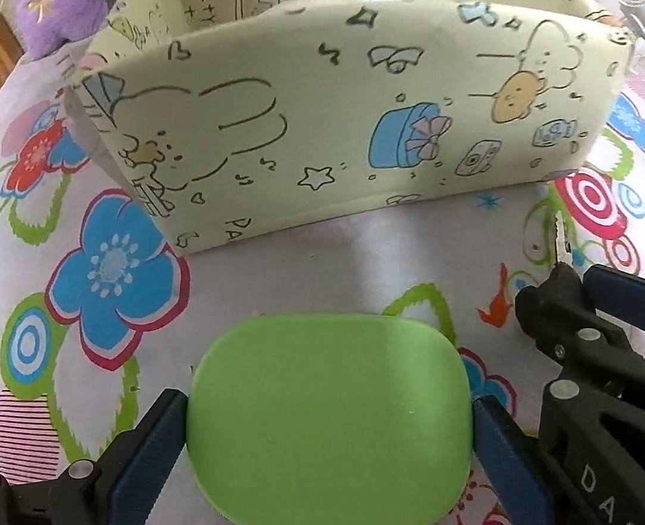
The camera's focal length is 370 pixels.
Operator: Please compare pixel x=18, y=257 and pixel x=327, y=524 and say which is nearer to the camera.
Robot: Pixel x=327, y=524.
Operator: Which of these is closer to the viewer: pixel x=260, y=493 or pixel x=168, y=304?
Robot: Pixel x=260, y=493.
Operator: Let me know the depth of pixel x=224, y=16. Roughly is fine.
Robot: 18 centimetres.
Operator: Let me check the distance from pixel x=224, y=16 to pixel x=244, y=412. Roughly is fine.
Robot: 22 centimetres.
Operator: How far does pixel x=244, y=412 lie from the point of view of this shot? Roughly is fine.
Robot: 10 centimetres.
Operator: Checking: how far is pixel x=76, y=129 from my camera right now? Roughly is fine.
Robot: 9 centimetres.
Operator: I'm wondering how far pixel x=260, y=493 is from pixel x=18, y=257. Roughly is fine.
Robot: 20 centimetres.
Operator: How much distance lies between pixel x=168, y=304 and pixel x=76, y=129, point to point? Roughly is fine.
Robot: 9 centimetres.
